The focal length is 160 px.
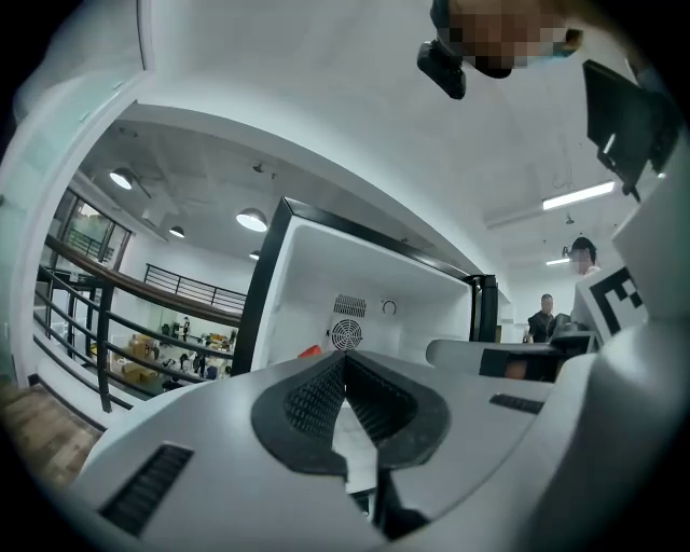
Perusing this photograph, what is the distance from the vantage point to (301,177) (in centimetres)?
250.1

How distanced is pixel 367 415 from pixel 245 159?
3.167 metres

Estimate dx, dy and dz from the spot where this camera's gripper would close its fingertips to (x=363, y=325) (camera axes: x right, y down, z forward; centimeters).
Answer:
(5.0, 8.9, 31.1)

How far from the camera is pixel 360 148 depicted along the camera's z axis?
1.237m

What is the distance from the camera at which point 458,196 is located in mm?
2158

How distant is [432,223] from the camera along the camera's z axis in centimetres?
157.9

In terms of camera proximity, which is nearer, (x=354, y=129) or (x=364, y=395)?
(x=364, y=395)

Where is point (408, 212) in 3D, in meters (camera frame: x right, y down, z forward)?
(0.620, -0.552, 1.425)

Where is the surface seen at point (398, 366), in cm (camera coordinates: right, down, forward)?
(3.1, 5.2, 8.0)

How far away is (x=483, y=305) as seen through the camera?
272 millimetres

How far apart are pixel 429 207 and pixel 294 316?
182.7 cm

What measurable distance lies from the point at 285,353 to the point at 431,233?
5.960 feet

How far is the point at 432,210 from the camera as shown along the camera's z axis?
1.633m

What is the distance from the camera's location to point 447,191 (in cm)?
196.8

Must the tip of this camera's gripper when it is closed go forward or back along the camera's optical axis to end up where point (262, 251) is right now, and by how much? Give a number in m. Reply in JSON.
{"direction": "forward", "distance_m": 0.066}

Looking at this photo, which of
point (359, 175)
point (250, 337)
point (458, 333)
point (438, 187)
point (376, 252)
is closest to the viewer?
point (250, 337)

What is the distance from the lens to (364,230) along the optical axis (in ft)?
0.730

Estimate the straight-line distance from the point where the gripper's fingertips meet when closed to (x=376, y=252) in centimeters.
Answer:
15.3

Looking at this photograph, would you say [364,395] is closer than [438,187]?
Yes

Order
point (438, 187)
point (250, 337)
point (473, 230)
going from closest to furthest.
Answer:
point (250, 337), point (438, 187), point (473, 230)

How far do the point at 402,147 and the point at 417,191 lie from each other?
2.015 feet

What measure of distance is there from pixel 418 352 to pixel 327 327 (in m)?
0.243

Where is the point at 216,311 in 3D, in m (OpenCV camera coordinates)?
(-0.624, 0.196, 0.684)

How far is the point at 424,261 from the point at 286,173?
293.1cm

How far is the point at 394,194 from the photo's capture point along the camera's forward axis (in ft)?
4.346

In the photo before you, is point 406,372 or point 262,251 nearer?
point 406,372

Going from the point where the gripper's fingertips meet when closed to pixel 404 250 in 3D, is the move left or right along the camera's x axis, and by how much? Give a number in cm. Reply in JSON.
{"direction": "right", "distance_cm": 9.0}
